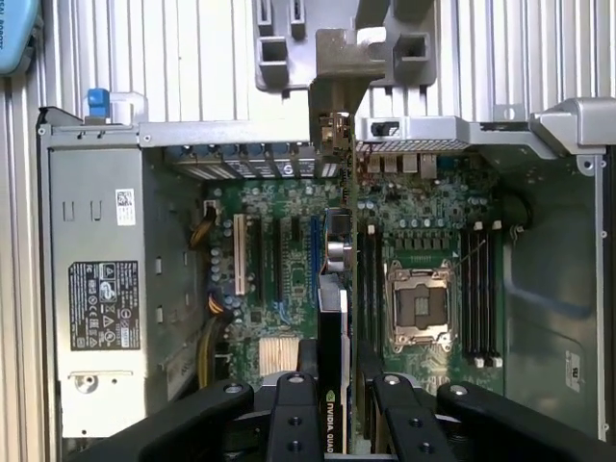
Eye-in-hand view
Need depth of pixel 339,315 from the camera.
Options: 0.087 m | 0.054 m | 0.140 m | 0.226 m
0.140 m
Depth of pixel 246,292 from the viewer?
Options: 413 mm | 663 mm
413 mm
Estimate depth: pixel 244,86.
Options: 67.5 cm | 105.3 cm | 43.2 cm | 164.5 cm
43.2 cm
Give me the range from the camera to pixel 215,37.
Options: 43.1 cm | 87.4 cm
43.1 cm
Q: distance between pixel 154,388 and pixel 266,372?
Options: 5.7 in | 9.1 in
5.7 in
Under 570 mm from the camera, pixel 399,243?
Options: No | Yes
Yes
